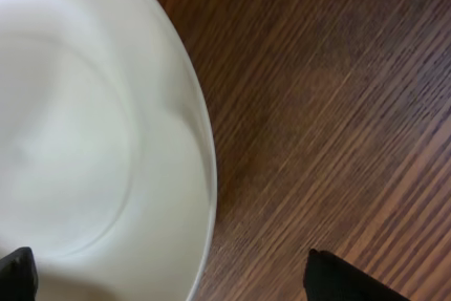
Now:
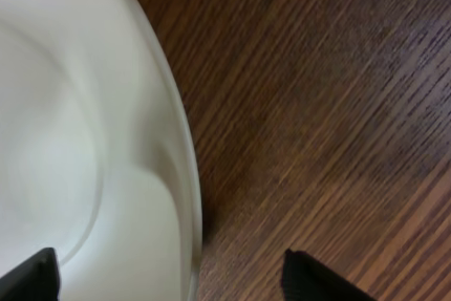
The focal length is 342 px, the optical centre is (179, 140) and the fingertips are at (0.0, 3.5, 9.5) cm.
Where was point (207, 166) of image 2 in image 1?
[220, 157]
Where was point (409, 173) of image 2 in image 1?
[384, 164]
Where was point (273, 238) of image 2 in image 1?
[273, 219]
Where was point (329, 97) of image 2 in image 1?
[318, 102]
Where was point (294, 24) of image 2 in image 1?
[289, 44]
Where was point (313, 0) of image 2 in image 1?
[303, 26]
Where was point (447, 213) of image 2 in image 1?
[416, 197]
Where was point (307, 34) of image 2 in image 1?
[300, 52]
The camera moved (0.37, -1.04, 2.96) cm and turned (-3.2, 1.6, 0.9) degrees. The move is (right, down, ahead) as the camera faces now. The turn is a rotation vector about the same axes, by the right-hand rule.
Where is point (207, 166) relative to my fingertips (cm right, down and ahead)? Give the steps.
Match in image 1: (220, 157)
Lens distortion: small
Corrected for the turn = (220, 157) rotated by (3.2, -1.6, -0.9) degrees = (210, 137)
Parallax in y = 137 − 166 = -29 px
Pixels from centre = 137 − 140 = -3 px
Depth = (focal length × move down − pixels from centre × move ahead) / parallax = (342 × (-1.04) − (-3) × 2.96) / (-29) = (-355.68 − (-8.88)) / (-29) = -346.8 / (-29) = 12.0 cm
Right of the camera = (x − centre x) × depth / focal length = (207 − 179) × 12.0 / 342 = 1.0 cm
Down from the camera = (y − centre y) × depth / focal length = (166 − 140) × 12.0 / 342 = 0.9 cm
Offset = (right, down, depth) − fingertips = (1.0, 0.9, 12.0) − (0.0, 3.5, 9.5) = (1.0, -2.6, 2.5) cm
Between the fingers? no
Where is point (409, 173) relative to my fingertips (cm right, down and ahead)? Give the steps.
Match in image 1: (384, 164)
Lens distortion: small
Corrected for the turn = (384, 164) rotated by (3.2, -1.6, -0.9) degrees = (371, 142)
Parallax in x = 371 − 409 = -38 px
Pixels from centre = 371 − 179 = 192 px
Depth = (focal length × move right − pixels from centre × move ahead) / parallax = (342 × 0.37 − 192 × 2.96) / (-38) = (126.54 − 568.32) / (-38) = -441.78 / (-38) = 11.6 cm
Right of the camera = (x − centre x) × depth / focal length = (409 − 179) × 11.6 / 342 = 7.8 cm
Down from the camera = (y − centre y) × depth / focal length = (173 − 140) × 11.6 / 342 = 1.1 cm
Offset = (right, down, depth) − fingertips = (7.8, 1.1, 11.6) − (0.0, 3.5, 9.5) = (7.8, -2.4, 2.1) cm
Between the fingers? no
